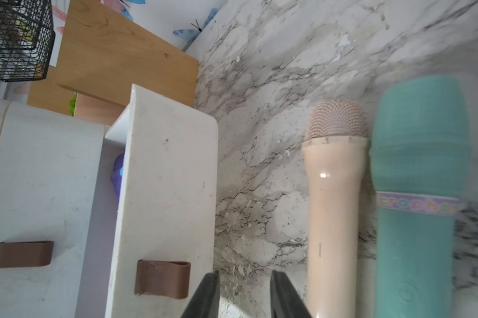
For the fingers to point straight at the beige microphone located at (334, 212), how much horizontal and vertical travel is needed?
Answer:
6.6 cm to the right; 0.3 cm up
How far is it, along the gripper's heading, from the fingertips to the beige microphone located at (334, 212)?
Answer:
5.0 cm
